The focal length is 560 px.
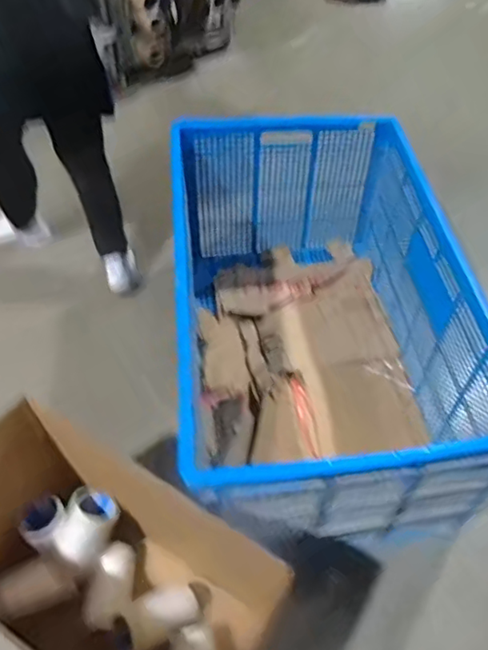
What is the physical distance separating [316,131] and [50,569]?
1.29m

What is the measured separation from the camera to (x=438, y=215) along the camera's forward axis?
1.33 metres

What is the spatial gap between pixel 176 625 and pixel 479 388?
2.600 feet

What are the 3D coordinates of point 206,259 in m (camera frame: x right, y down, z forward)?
(-0.113, -0.208, 1.757)

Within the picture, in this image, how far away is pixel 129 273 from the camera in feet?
6.11

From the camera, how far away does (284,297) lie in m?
1.78

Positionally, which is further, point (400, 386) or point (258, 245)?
point (258, 245)

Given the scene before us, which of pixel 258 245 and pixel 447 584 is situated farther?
pixel 258 245

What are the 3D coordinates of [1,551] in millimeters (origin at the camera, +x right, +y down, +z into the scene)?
(-486, 451, 1265)

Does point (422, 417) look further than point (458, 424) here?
Yes

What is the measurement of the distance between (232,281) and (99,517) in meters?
0.76

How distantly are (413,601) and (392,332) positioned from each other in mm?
727

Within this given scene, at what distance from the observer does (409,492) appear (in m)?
1.19

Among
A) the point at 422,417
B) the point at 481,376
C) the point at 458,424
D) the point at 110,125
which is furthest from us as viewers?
the point at 110,125

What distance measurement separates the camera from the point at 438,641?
1340mm

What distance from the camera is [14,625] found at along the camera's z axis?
4.002ft

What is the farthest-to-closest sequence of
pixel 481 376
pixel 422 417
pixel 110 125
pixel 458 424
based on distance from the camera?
pixel 110 125 > pixel 422 417 > pixel 458 424 > pixel 481 376

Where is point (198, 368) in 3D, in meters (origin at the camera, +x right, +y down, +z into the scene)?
(-0.125, 0.115, 1.627)

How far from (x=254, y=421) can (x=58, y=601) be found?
54.8 centimetres

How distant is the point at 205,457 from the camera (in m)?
1.53

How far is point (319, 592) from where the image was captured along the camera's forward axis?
135.3cm

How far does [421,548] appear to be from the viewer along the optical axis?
1.41 meters

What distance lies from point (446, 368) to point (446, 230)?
343mm
